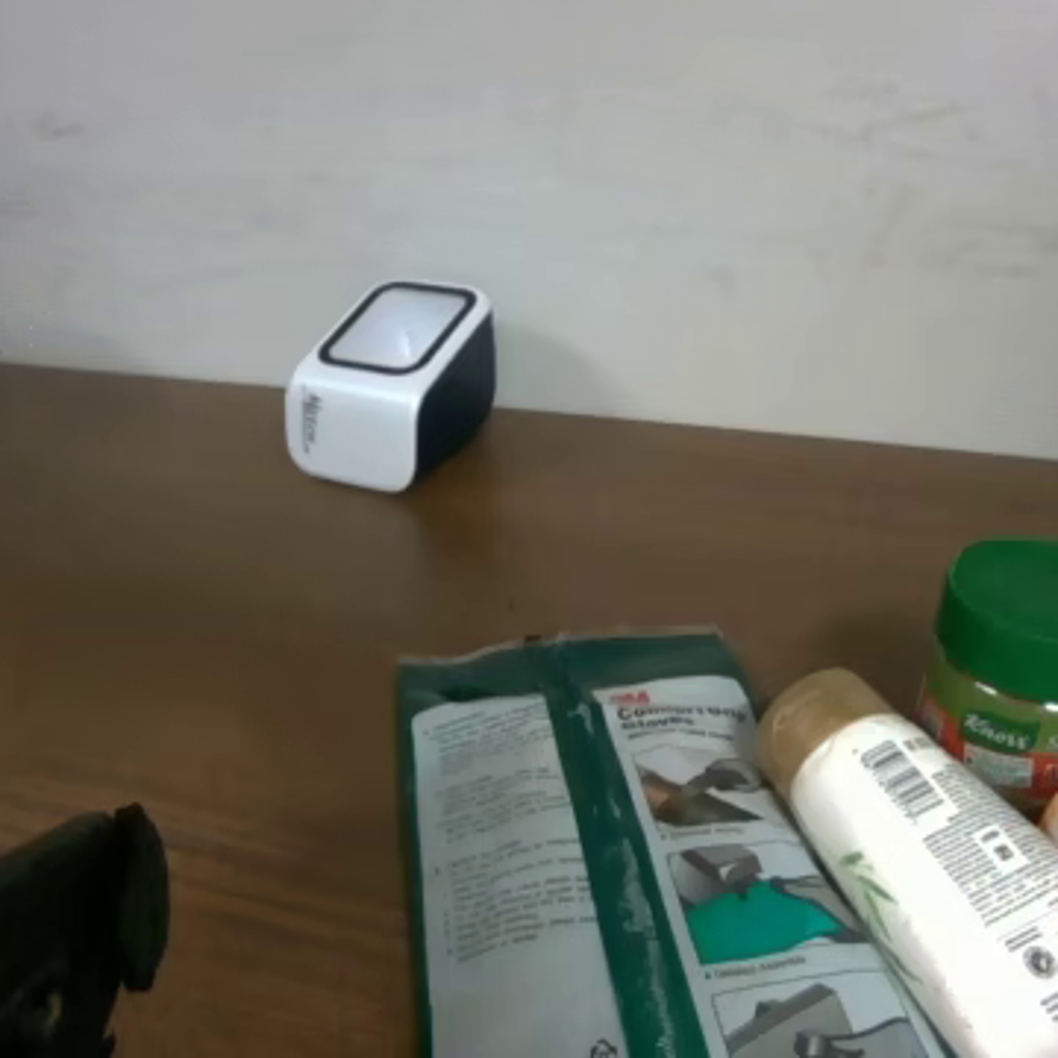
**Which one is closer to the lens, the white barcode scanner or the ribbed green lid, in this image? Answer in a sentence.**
That would be the ribbed green lid.

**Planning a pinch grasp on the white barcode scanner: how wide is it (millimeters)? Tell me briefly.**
About 125 millimeters across.

